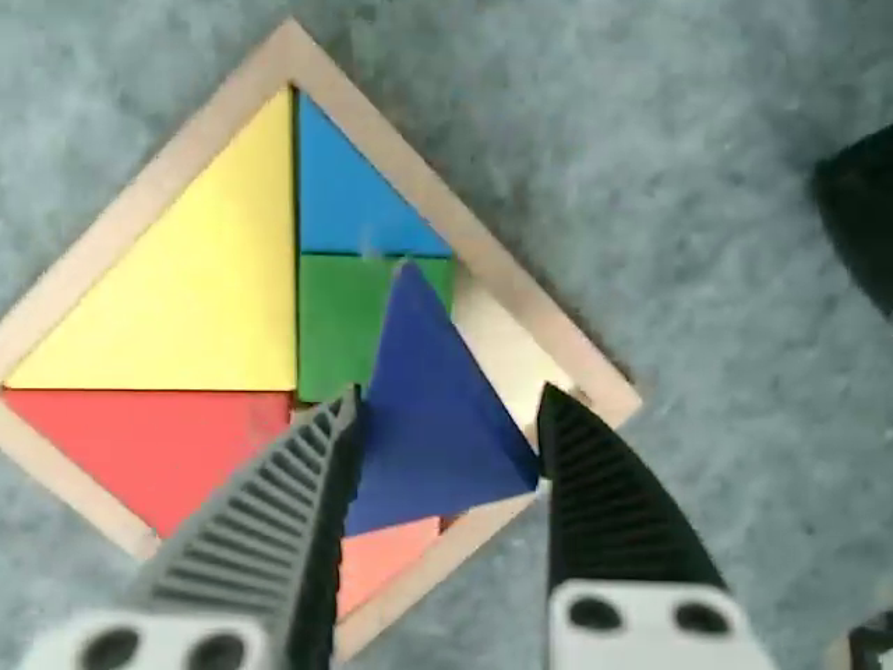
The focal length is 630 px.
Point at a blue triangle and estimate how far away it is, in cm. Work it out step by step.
Position in the image: (448, 452)
Edges: (367, 396), (511, 419)
Size in pixels = √((511 − 367)² + (419 − 396)²) = 146 px
Physical size ≈ 2.8 cm
Distance = focal length × physical size / size in pixels = 630 × 2.8 / 146 = 12.1 cm
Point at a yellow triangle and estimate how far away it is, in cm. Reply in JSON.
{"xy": [193, 313], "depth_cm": 14.3}
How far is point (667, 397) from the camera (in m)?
0.16
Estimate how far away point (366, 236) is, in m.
0.14
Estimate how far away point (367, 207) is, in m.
0.14
